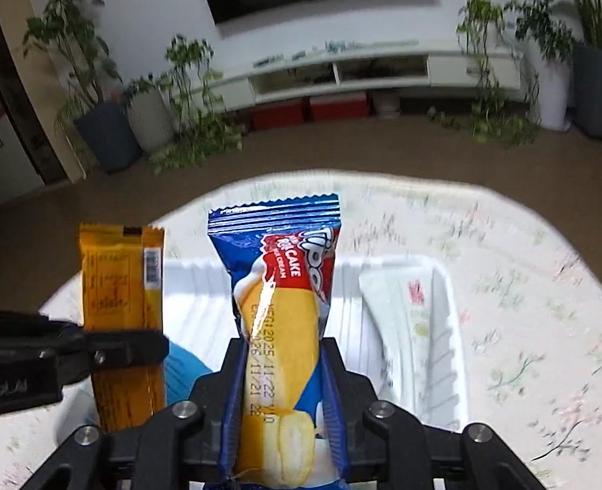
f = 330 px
how about the cake located at column 280, row 321, is it farther than 2 in from the camera
Answer yes or no.
=> Yes
Estimate the extra distance from the camera to the spot at pixel column 23, row 290 compared with the spot at pixel column 341, row 389. No need to be exact.
=> 50 in
The spot at pixel column 393, row 110 further away than the spot at pixel column 487, row 460? Answer yes or no.
=> Yes
Is the spot at pixel column 204, row 424 further back in the scene than the spot at pixel column 334, row 308? Answer yes or no.
=> No
Distance of the spot at pixel column 419, row 429 from the lens? No need to be exact.
=> 3 in
